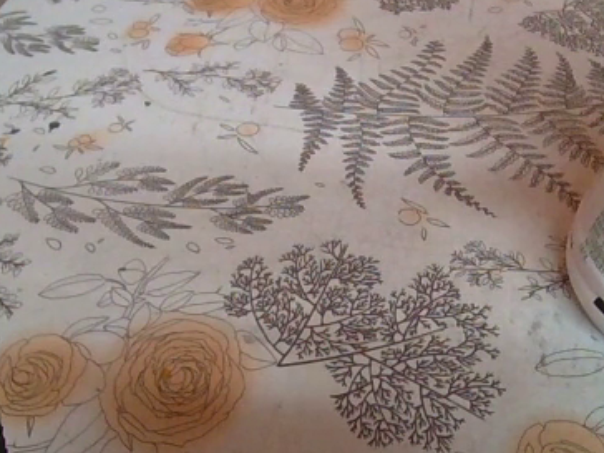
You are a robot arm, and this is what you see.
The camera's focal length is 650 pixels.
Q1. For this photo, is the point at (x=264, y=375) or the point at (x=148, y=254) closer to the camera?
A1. point at (x=264, y=375)

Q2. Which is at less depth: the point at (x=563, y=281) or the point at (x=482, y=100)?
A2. point at (x=563, y=281)

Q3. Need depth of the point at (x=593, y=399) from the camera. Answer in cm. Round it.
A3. 17

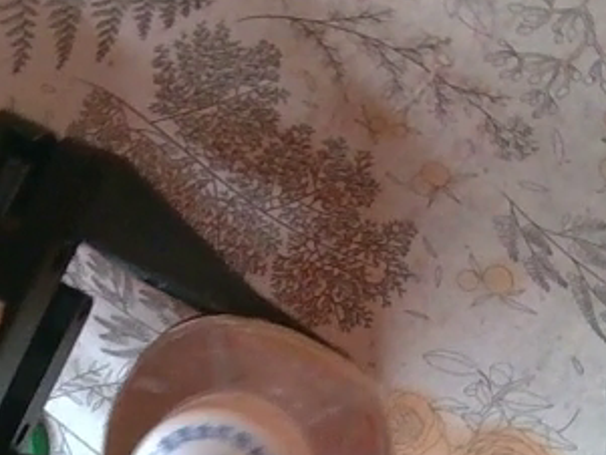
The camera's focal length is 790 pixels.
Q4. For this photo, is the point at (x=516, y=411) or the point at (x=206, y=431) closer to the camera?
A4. point at (x=206, y=431)

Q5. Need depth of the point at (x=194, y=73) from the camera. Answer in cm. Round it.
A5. 33

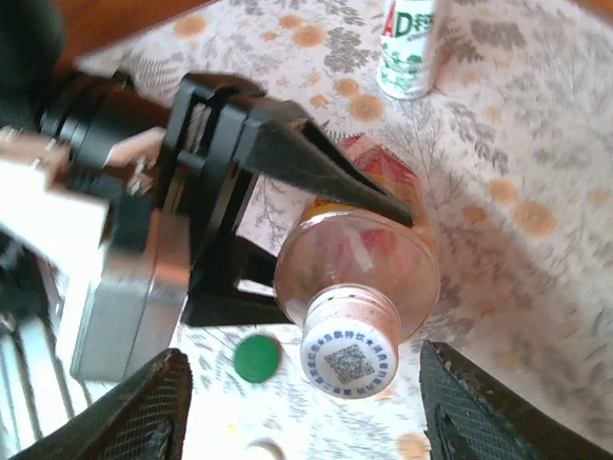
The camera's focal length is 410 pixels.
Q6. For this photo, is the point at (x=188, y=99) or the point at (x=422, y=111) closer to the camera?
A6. point at (x=188, y=99)

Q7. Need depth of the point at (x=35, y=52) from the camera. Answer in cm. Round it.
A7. 16

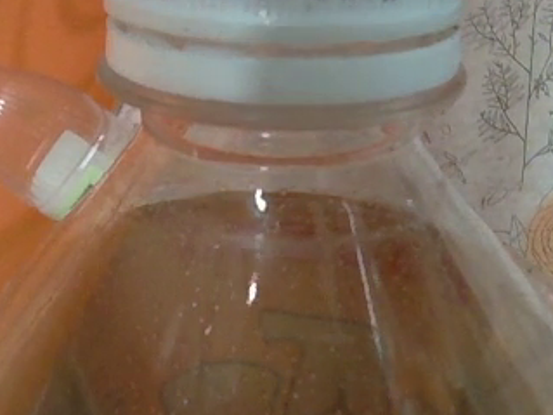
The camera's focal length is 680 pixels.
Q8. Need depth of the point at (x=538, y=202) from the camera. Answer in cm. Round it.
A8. 29

